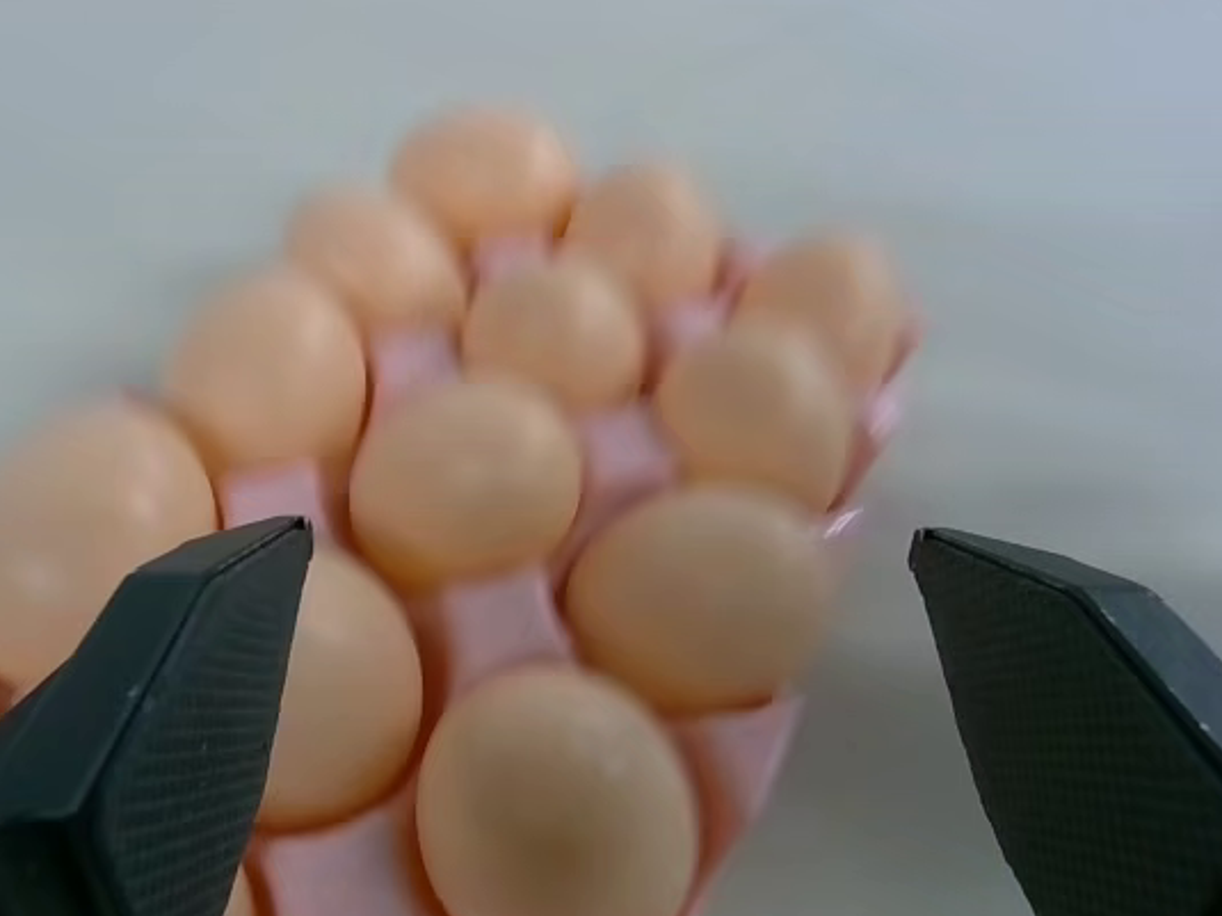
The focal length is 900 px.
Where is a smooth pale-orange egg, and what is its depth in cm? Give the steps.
Position in the image: (556, 796)
Opposite edges: (432, 886), (681, 761)
Size in the image = √((681 − 432)² + (886 − 761)²) = 279 px
Physical size ≈ 3.6 cm
Depth = focal length × physical size / size in the image = 900 × 3.6 / 279 = 11.6 cm
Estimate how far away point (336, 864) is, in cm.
11.5
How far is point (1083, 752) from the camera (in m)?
0.071
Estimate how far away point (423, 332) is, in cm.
18.4
